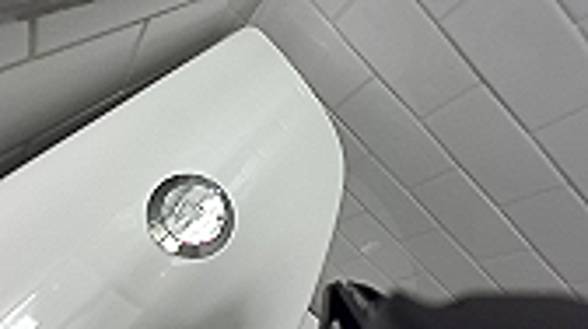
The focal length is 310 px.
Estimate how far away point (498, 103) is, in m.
0.324
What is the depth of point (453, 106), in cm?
34.5
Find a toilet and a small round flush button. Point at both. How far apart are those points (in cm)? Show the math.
Toilet: pixel (169, 215), depth ~ 20.3 cm
Small round flush button: pixel (190, 211), depth ~ 21.2 cm
Gap across the image ~ 1.1 cm
Depth gap = 21.2 - 20.3 = 0.9 cm
Distance = sqrt(gap across the image**2 + depth gap**2) = sqrt(1.1**2 + 0.9**2) = 1.4 cm
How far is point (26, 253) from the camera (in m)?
0.156
